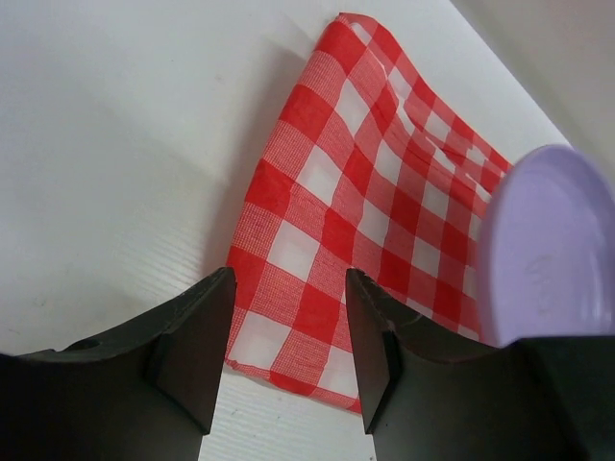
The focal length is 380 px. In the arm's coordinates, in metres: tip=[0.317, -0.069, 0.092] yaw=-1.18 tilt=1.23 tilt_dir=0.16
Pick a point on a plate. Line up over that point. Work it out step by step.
Plate: pixel (553, 250)
Spot straight below the gripper: (239, 293)
Offset right in the picture ≈ 0.224 m
Offset up in the picture ≈ 0.040 m
Picture right, in the arm's axes = (cos(yaw), sin(yaw)) = (cos(-1.18), sin(-1.18)) = (0.381, -0.925)
Picture up, in the arm's axes = (-sin(yaw), cos(yaw)) = (0.925, 0.381)
Move = offset right × picture right + offset up × picture up = 0.224 × (0.381, -0.925) + 0.040 × (0.925, 0.381) = (0.122, -0.192) m
Target = tip + move = (0.317, -0.069) + (0.122, -0.192) = (0.439, -0.261) m
Distance to move = √(0.122² + (-0.192)²) = 0.227 m
Lined up before moving (within 0.02 m)? 0.227 ≥ 0.02, so no
